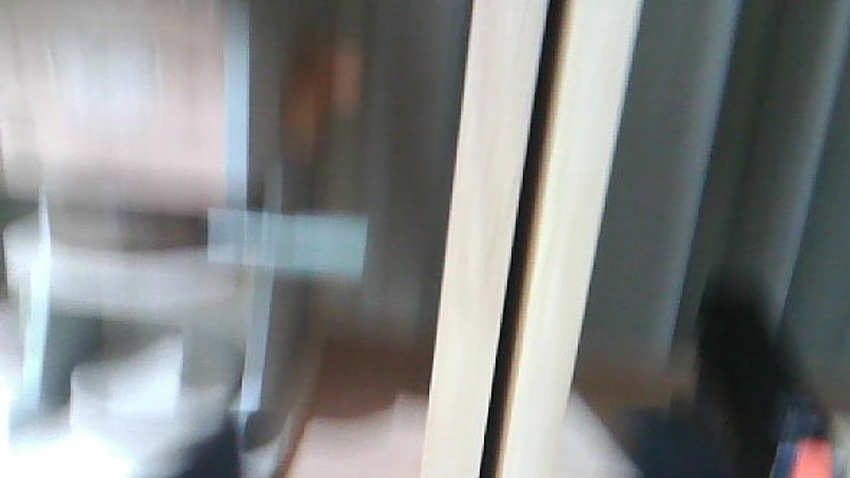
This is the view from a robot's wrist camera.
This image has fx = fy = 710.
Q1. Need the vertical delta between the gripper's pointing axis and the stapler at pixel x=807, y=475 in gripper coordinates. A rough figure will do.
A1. 5 inches down in the tool frame.

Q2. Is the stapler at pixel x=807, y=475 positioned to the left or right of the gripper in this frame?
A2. Right, as far as I can tell.

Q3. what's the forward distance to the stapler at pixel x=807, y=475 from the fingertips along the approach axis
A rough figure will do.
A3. 6 inches along the approach axis.

